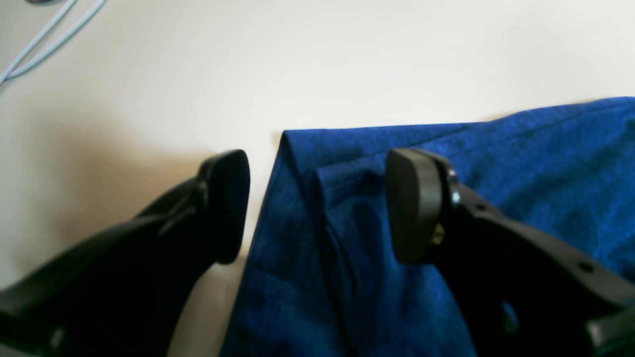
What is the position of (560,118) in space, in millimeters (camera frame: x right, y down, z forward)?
(111, -30, 125)

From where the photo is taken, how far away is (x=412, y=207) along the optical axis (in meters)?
0.080

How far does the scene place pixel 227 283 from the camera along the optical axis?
134 mm

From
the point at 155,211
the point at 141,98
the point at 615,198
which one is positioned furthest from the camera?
the point at 141,98

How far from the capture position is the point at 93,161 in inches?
6.17

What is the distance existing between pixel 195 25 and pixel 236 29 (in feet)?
0.091

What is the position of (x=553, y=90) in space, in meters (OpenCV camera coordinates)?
(0.111, -0.044, 0.128)

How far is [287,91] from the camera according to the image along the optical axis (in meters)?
0.147

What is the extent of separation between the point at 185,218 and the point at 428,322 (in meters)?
0.109

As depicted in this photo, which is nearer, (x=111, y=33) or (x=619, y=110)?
(x=619, y=110)

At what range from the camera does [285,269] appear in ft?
0.429

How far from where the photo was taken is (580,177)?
121 mm

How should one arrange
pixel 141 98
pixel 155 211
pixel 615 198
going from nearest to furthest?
1. pixel 155 211
2. pixel 615 198
3. pixel 141 98

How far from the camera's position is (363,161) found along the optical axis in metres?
0.133

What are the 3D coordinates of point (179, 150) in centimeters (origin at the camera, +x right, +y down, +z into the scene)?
(-8.0, -1.7, 15.0)

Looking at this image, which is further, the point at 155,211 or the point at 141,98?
the point at 141,98

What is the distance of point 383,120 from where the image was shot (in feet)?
0.448

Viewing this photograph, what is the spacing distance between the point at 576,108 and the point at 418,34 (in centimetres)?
8.3

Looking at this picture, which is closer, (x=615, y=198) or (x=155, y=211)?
(x=155, y=211)

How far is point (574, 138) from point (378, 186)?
94 millimetres

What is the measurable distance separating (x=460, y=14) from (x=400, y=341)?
165 millimetres

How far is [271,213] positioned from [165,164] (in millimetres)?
68

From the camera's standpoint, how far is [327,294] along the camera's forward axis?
0.413 ft
